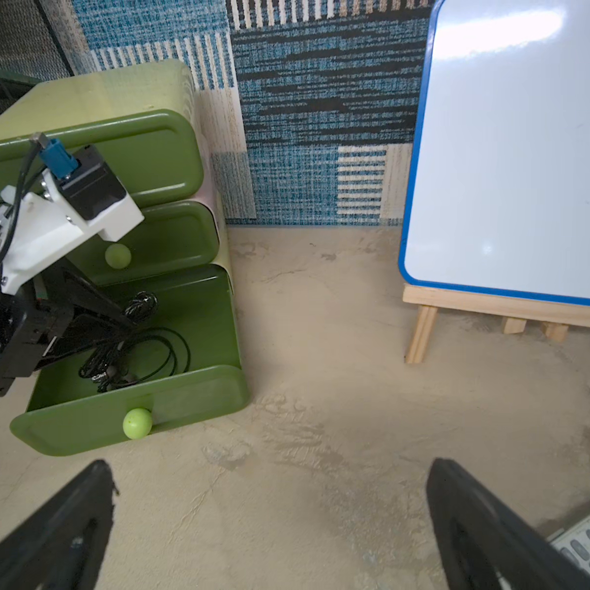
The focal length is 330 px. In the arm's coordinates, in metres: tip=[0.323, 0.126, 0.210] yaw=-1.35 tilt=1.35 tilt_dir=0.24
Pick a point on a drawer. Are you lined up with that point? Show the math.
Drawer: pixel (129, 402)
Where the gripper would land if lowered vertically: below the image
Gap right in the image ~ -0.141 m
Gap up in the image ~ 0.125 m
Image right, in the arm's axes = (cos(yaw), sin(yaw)) = (cos(-1.35), sin(-1.35)) = (0.219, -0.976)
Image up, in the arm's axes = (-sin(yaw), cos(yaw)) = (0.976, 0.219)
Move = gap right * image right + gap up * image up = -0.141 * (0.219, -0.976) + 0.125 * (0.976, 0.219) = (0.091, 0.165) m
Goal = tip + move = (0.323, 0.126) + (0.091, 0.165) = (0.414, 0.291) m
Length of the move = sqrt(0.091**2 + 0.165**2) = 0.188 m
Lined up (within 0.02 m)? 0.188 >= 0.02, so no
